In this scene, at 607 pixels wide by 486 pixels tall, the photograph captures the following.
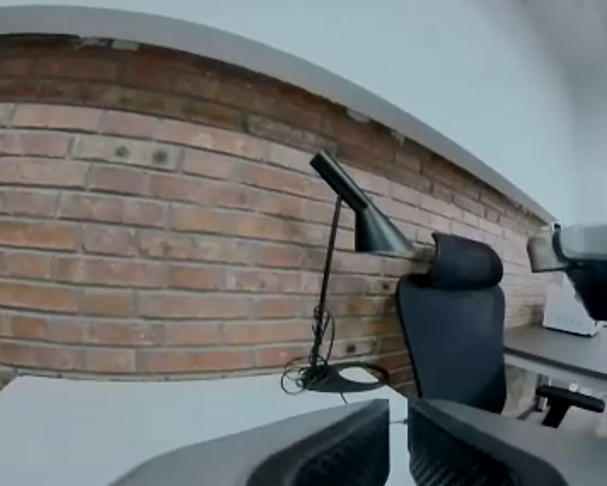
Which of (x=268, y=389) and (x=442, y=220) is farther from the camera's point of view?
(x=442, y=220)

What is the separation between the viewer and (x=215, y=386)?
515 millimetres

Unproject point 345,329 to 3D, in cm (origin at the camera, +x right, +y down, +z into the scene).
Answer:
(10.6, 23.8, 67.8)

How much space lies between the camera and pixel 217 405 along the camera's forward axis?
44.3cm

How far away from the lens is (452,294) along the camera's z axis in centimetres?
69.9

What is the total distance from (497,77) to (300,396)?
1.37 meters

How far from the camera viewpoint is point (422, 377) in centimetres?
59.4

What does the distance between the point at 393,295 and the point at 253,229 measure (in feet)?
1.46

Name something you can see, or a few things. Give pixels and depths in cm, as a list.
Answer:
- thin slit (399,433): 34.2 cm

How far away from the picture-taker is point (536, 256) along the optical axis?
0.497 feet

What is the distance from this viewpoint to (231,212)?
59.6 cm

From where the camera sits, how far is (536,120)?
3.143 ft

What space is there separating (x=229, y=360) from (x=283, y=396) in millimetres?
160

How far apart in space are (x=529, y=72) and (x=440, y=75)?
0.99m

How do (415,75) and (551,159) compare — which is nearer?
(415,75)

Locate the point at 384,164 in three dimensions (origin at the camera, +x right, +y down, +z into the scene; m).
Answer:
(0.233, -0.244, 0.746)

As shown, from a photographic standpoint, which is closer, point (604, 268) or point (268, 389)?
point (604, 268)

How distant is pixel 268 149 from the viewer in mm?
628
